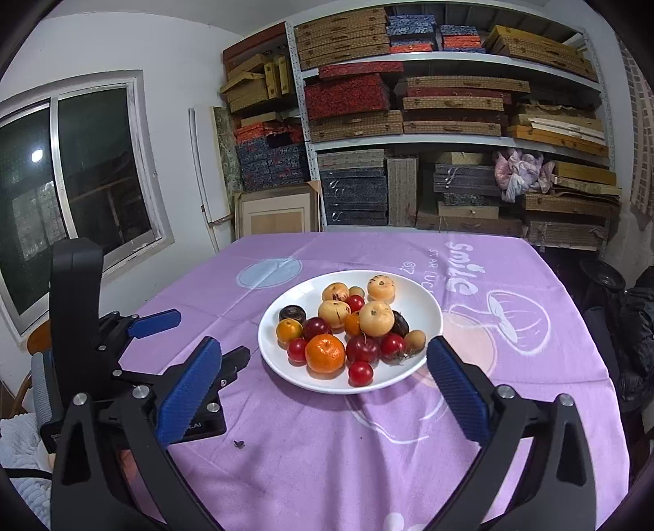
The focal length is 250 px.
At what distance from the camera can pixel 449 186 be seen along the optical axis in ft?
3.769

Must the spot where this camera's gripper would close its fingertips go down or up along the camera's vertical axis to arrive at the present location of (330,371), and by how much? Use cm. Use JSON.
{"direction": "down", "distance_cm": 8.3}

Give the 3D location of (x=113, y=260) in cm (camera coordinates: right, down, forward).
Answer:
(-117.5, -4.5, 104.7)

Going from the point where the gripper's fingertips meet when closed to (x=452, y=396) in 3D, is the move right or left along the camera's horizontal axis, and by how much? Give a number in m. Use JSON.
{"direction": "right", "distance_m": 0.050}

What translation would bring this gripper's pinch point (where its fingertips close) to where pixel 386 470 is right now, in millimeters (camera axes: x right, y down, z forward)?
(59, 152, 44)

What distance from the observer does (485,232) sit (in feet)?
3.726

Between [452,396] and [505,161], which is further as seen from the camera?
[505,161]

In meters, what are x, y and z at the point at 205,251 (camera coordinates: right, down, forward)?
(-0.788, -0.117, 1.556)

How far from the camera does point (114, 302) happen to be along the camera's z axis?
0.983 metres

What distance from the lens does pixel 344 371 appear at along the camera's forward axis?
29.1 centimetres

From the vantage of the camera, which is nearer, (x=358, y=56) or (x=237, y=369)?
(x=237, y=369)

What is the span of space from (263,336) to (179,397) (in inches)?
10.98

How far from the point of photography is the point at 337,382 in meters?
0.277

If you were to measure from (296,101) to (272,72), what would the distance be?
28.4 cm

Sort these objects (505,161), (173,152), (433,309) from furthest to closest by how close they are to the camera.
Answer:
(173,152) → (505,161) → (433,309)

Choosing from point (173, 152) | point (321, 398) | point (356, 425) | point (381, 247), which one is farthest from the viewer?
point (173, 152)

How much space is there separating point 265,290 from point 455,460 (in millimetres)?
457

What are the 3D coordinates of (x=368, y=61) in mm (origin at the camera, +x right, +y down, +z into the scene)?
(239, -1085, 964)

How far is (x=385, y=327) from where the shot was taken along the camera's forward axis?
281mm

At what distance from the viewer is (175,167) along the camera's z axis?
1.259 m

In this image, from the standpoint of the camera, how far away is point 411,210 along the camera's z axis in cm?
134.1

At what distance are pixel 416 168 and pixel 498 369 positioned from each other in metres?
1.216

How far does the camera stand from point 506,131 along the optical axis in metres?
0.897

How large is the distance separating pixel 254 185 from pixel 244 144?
32.1 centimetres

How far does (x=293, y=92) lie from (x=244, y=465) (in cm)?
171.7

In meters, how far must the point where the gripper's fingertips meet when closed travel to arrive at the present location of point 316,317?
0.207

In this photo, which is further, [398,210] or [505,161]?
[398,210]
